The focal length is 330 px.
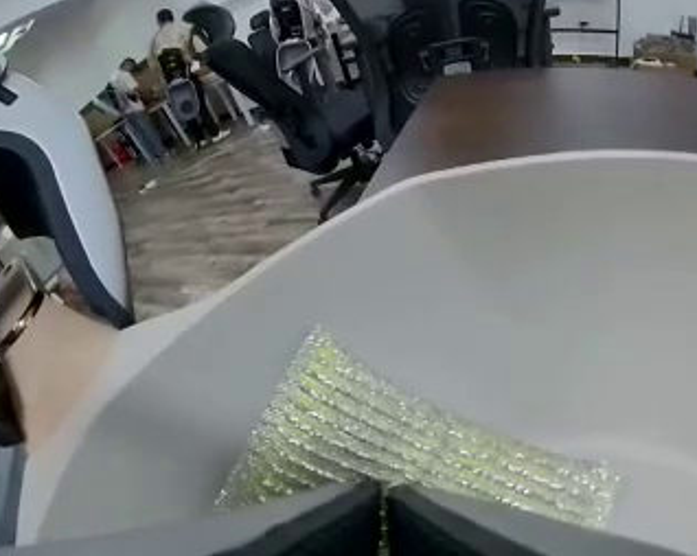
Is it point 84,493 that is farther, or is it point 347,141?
point 347,141

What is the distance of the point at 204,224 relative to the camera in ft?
7.780

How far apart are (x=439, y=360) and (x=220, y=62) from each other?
57.74 inches

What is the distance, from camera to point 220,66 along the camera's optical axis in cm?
118.9

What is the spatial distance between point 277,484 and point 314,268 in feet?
0.280

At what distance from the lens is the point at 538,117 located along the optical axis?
1.089ft

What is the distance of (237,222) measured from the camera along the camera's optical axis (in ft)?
7.199

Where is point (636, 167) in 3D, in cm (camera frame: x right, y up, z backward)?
(9.1, 3.9, -8.4)

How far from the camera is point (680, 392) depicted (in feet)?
0.294

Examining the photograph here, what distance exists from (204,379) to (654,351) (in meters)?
0.161

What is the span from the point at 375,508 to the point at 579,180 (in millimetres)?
123

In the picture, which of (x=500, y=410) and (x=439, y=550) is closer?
(x=439, y=550)

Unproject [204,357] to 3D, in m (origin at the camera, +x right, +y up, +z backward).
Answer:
(-0.044, -0.023, -0.095)

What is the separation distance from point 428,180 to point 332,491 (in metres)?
0.101

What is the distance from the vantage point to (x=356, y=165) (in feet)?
5.675

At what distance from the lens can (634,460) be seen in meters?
0.092

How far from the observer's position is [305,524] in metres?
0.067

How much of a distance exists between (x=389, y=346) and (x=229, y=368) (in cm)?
5.4

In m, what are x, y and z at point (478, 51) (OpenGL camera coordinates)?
(0.296, 0.548, -0.691)

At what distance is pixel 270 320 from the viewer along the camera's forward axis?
0.101 m

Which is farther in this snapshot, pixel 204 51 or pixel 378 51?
pixel 204 51

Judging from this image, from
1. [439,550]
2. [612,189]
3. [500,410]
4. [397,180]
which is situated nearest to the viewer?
[439,550]

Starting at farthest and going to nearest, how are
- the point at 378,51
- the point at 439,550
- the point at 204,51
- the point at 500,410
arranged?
1. the point at 204,51
2. the point at 378,51
3. the point at 500,410
4. the point at 439,550
